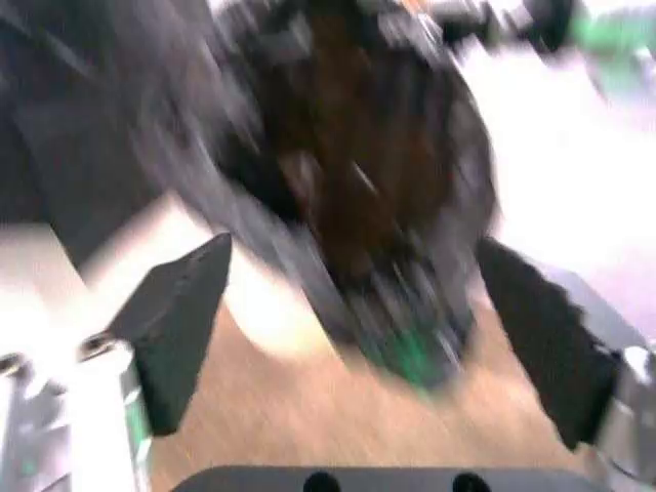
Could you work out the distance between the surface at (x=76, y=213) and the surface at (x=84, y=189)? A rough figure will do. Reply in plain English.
19 mm or so.
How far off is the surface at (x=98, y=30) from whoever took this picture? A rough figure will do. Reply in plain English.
Around 297 mm.
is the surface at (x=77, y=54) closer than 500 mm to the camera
yes
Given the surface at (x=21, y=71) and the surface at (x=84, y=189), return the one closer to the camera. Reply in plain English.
Going with the surface at (x=21, y=71).
